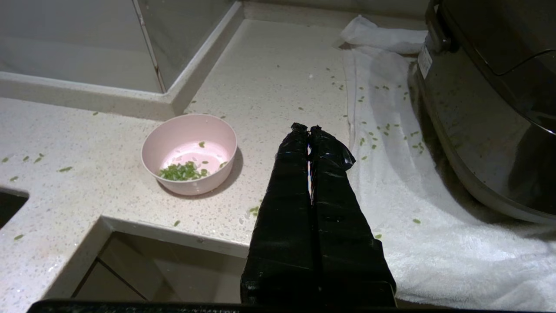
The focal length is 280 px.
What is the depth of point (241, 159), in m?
0.40
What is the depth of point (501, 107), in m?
0.27
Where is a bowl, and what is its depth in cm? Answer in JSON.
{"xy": [193, 138], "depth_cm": 41.3}
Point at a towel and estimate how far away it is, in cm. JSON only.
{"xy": [471, 257], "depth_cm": 31.2}
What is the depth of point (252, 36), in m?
0.65
